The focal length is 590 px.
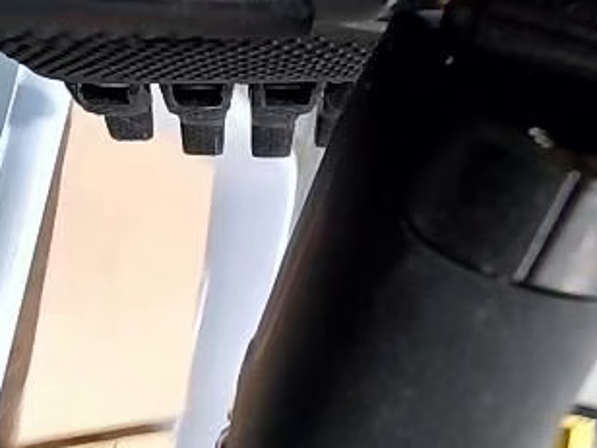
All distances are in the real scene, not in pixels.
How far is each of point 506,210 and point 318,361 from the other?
2.7 centimetres

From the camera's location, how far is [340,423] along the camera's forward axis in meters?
0.071

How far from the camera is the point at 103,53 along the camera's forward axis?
0.079m

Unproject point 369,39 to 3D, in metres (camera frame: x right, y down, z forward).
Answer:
(0.009, -0.024, 0.075)

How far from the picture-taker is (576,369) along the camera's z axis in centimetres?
6.9

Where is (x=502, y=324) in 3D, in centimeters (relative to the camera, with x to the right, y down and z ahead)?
(2.1, 1.1, 6.4)

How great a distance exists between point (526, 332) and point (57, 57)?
7.1 centimetres

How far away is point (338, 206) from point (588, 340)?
0.031m

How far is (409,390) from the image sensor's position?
2.70 inches

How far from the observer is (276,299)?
0.077 m

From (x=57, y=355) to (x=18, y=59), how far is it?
38.7cm

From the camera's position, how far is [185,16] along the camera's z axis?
61 mm

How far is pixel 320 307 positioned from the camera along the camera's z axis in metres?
0.069

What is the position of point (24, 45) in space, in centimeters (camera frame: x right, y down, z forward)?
(-3.8, -2.4, 7.6)

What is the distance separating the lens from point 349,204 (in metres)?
0.066

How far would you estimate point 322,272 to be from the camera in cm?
6.8

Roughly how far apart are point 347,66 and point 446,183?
3.1cm
